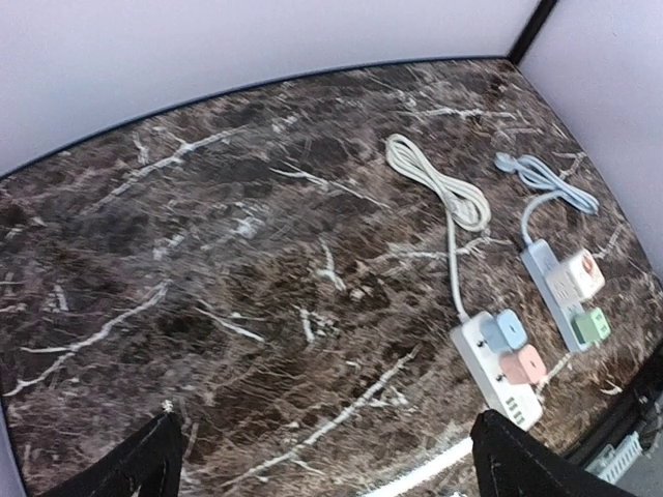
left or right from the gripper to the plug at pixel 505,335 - right
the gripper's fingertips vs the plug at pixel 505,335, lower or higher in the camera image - lower
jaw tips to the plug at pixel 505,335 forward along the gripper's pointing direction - 0.216 m
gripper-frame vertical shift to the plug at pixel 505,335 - 0.139 m down
